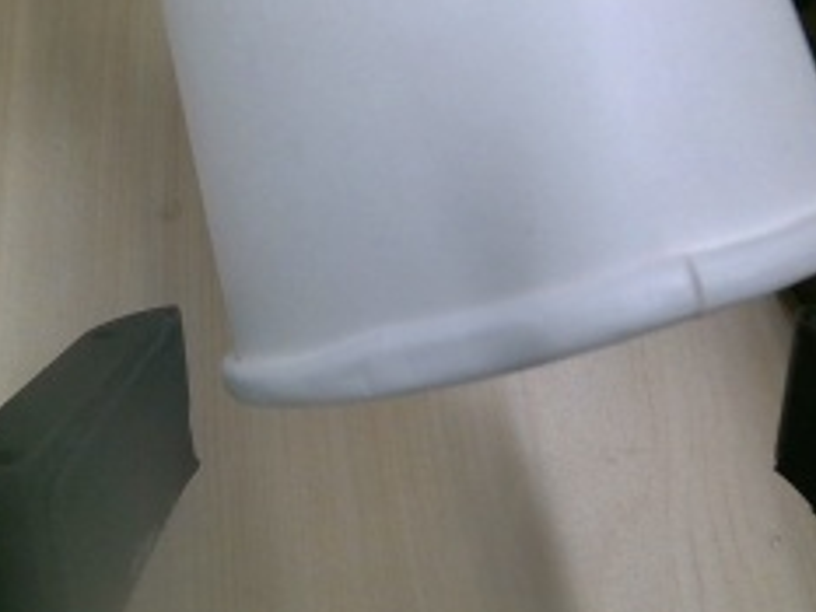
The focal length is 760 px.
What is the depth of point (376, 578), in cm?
16.1
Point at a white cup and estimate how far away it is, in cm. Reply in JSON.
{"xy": [523, 166], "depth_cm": 6.5}
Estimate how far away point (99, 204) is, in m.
0.19
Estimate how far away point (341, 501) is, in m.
0.17
